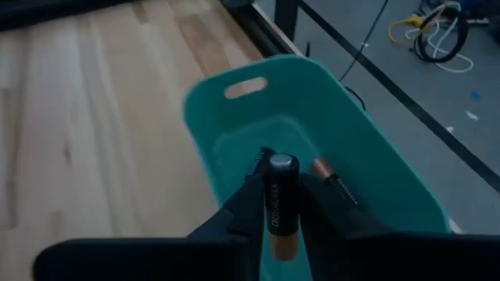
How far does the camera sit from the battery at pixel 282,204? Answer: about 9.7 centimetres
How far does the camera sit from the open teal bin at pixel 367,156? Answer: about 15.6 centimetres
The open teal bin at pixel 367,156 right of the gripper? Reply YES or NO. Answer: YES
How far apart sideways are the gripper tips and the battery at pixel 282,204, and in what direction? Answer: right 0.1 centimetres
